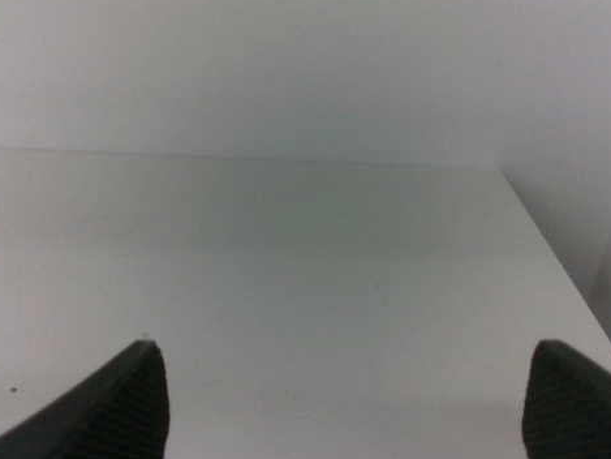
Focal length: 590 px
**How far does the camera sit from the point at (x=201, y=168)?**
Roughly 62.3cm from the viewpoint.

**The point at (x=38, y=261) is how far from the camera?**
I'd estimate 45.1cm.

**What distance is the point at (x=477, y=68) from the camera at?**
59.8cm, roughly.

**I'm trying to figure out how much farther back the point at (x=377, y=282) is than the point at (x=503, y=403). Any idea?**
10.5cm behind.

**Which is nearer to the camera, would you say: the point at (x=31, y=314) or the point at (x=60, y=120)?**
The point at (x=31, y=314), I think.

